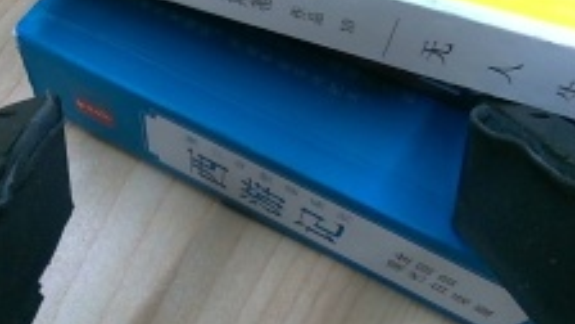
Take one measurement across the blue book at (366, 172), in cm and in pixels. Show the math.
Real size ≈ 4.1 cm
Edge pixels: (325, 254), (411, 87)
Size in the image = √((411 − 325)² + (254 − 87)²) = 188 px
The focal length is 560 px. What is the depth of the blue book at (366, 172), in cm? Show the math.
Distance = focal length × real size / size in the image = 560 × 4.1 / 188 = 12.2 cm
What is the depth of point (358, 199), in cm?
10.4
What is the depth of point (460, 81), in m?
0.083
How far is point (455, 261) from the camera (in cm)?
10.2
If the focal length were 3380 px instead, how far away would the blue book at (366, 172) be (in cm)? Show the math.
Distance = focal length × real size / size in the image = 3380 × 4.1 / 188 = 73.7 cm
